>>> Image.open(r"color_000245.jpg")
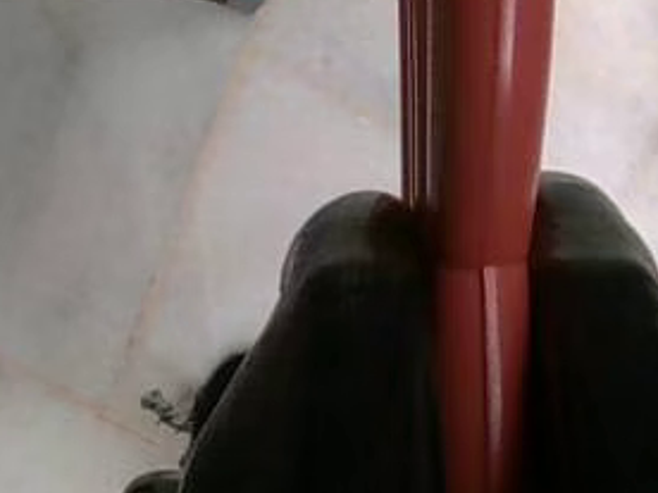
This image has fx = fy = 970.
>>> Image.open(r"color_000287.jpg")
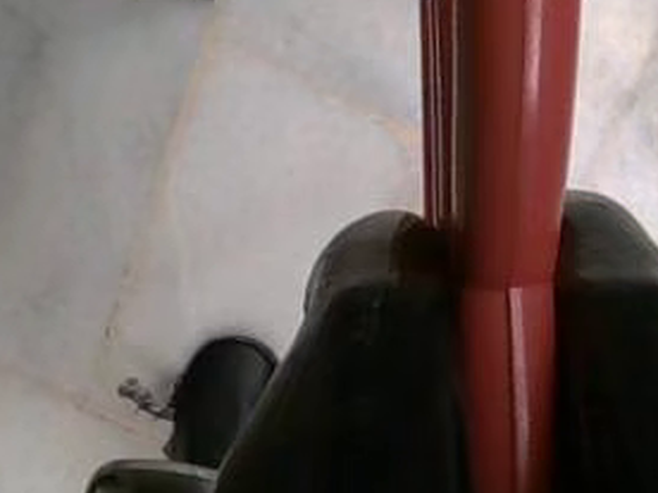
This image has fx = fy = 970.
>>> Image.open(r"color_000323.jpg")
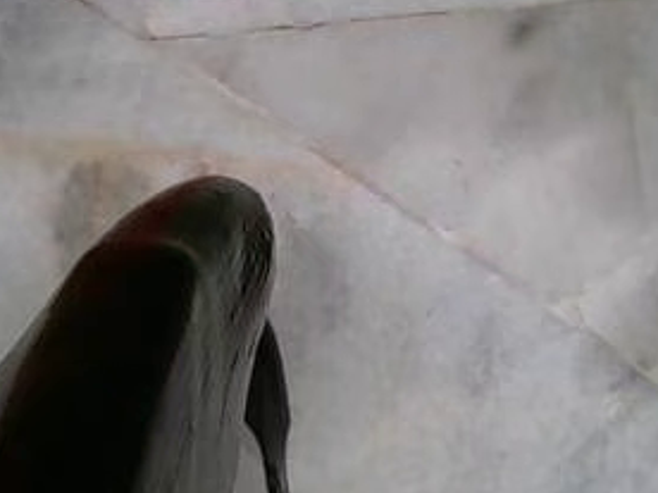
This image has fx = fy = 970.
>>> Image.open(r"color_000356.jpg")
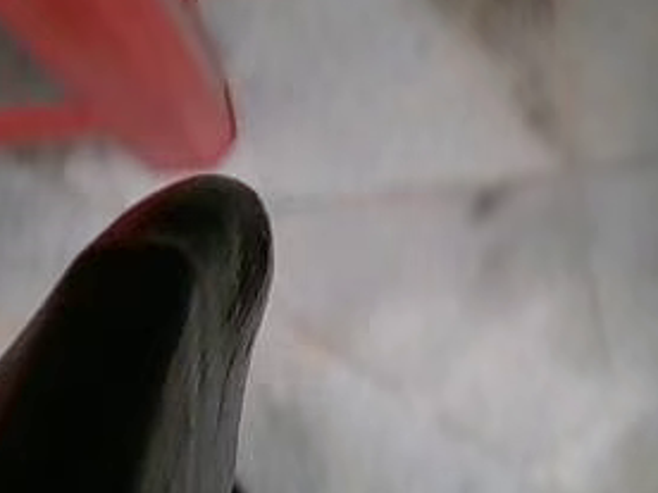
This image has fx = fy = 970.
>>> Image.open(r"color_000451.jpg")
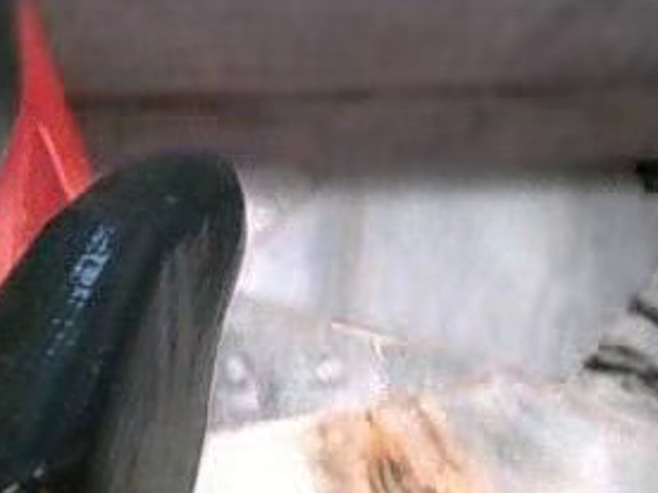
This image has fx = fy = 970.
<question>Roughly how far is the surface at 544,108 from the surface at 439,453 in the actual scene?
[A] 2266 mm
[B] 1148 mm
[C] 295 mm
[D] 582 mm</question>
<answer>[C] 295 mm</answer>
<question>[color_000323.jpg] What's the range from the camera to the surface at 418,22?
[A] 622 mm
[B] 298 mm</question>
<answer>[A] 622 mm</answer>
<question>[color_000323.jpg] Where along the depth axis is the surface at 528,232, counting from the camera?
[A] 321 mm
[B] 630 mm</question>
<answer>[B] 630 mm</answer>
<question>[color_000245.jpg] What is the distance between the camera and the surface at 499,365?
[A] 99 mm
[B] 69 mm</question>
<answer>[B] 69 mm</answer>
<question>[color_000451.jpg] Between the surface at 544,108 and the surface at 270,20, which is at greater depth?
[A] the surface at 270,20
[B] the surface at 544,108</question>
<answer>[B] the surface at 544,108</answer>
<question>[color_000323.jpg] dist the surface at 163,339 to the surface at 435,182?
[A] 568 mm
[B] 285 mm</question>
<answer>[A] 568 mm</answer>
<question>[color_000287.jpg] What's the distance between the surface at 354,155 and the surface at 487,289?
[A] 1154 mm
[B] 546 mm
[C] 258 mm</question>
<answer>[B] 546 mm</answer>
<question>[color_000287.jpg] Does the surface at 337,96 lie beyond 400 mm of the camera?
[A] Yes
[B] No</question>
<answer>[A] Yes</answer>
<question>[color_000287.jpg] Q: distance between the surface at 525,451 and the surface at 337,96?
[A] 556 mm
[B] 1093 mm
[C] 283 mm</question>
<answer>[A] 556 mm</answer>
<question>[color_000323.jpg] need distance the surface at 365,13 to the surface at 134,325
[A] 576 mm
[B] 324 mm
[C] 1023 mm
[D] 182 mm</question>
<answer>[A] 576 mm</answer>
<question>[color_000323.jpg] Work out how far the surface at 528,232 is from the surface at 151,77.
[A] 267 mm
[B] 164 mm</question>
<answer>[A] 267 mm</answer>
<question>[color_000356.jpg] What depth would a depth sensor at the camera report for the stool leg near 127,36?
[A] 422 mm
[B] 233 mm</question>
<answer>[A] 422 mm</answer>
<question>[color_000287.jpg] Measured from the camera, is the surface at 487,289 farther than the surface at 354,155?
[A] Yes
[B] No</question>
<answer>[B] No</answer>
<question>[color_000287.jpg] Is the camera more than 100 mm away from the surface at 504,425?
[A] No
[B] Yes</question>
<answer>[A] No</answer>
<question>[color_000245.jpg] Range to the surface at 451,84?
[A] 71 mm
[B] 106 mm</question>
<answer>[A] 71 mm</answer>
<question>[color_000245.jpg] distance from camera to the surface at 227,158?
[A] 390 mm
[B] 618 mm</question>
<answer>[B] 618 mm</answer>
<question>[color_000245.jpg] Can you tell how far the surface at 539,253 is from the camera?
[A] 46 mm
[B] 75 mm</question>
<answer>[B] 75 mm</answer>
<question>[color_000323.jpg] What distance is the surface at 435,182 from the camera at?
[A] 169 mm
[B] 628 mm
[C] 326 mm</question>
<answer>[B] 628 mm</answer>
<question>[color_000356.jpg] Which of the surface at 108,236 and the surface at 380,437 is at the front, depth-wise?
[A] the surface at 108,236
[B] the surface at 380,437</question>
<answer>[A] the surface at 108,236</answer>
